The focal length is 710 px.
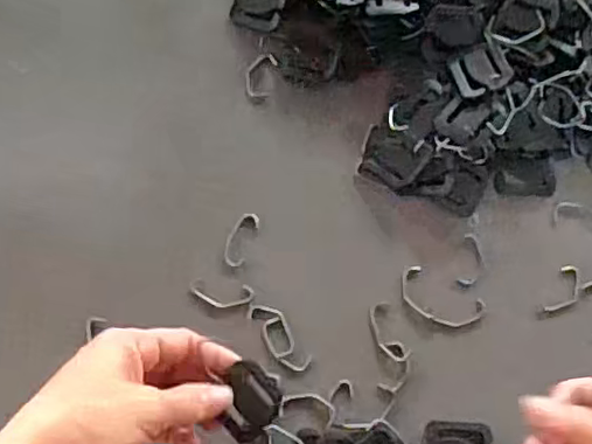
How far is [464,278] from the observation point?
1.477 feet

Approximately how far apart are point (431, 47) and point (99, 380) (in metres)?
0.300

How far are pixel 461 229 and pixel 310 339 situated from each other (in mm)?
121

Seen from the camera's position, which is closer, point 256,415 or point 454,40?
point 256,415

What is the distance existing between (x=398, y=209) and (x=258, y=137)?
10.4 centimetres

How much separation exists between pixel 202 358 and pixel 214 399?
23 mm

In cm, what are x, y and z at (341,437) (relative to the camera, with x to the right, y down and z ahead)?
(2.7, 12.9, 42.3)

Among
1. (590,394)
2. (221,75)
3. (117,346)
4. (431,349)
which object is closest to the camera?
(117,346)

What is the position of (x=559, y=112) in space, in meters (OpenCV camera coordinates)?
(0.172, -0.071, 0.465)

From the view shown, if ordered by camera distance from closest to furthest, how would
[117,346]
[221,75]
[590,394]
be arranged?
[117,346], [590,394], [221,75]

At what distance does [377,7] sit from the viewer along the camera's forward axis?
1.549 ft

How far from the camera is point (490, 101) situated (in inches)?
18.12

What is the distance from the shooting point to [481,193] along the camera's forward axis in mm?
461

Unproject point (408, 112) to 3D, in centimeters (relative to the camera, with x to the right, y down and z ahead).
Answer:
(7.4, -7.2, 46.6)

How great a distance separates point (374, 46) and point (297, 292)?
17.2 cm

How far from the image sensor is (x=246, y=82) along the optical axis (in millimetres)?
483

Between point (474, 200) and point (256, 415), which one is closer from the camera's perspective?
point (256, 415)

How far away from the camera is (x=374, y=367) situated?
0.436m

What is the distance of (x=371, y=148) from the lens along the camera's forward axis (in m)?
0.466

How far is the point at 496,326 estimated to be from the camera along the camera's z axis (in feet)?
1.461

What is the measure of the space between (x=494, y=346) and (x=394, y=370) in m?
0.065

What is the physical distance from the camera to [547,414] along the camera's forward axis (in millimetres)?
346

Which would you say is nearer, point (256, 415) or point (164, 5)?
point (256, 415)
